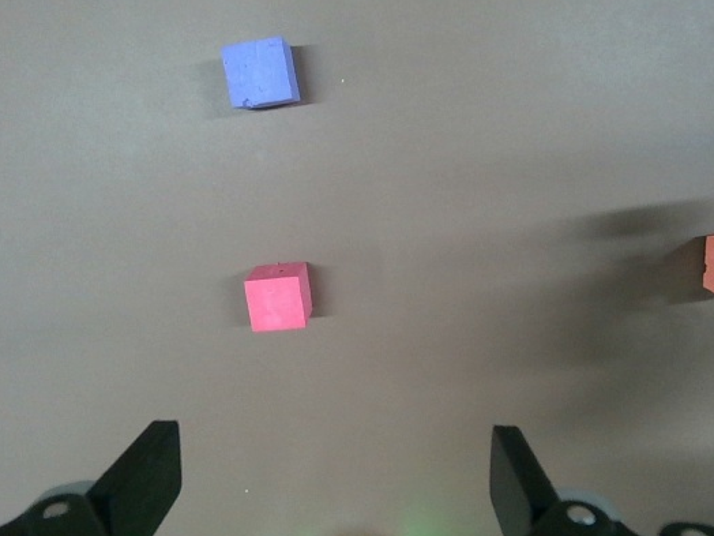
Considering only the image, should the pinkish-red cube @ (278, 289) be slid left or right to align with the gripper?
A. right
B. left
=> A
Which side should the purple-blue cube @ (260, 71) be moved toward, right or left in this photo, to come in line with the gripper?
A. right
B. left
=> A
